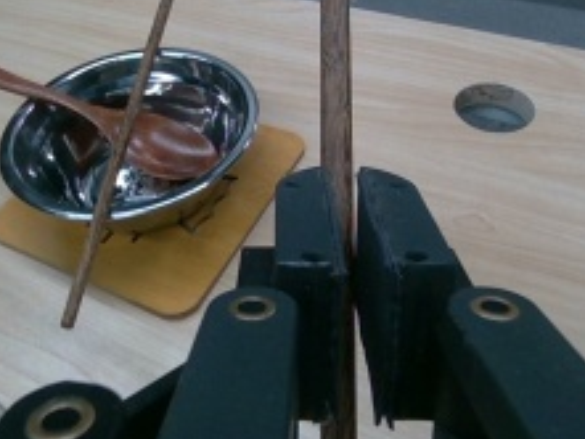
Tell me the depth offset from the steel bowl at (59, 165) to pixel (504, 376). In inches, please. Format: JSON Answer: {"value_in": -10.0}
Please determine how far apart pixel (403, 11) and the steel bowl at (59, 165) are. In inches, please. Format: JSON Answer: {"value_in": 54.6}
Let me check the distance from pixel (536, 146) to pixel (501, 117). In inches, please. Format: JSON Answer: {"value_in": 1.2}
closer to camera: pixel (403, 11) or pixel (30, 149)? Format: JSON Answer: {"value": "pixel (30, 149)"}
